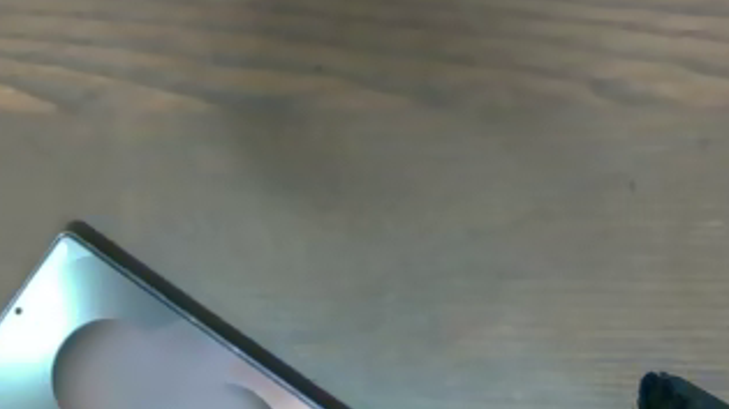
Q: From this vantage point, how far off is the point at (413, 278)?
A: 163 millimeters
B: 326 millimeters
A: B
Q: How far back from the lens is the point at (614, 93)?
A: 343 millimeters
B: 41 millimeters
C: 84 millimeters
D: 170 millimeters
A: A
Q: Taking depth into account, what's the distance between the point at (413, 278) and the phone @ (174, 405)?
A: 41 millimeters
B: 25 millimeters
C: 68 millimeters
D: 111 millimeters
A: D
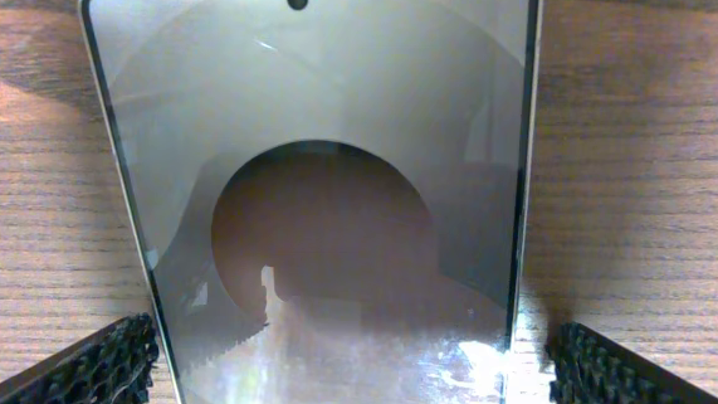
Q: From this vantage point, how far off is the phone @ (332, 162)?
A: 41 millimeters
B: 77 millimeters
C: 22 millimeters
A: B
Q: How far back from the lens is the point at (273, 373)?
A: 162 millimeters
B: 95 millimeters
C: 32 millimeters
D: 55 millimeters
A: B
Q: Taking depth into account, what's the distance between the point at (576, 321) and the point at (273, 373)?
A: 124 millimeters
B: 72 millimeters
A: B
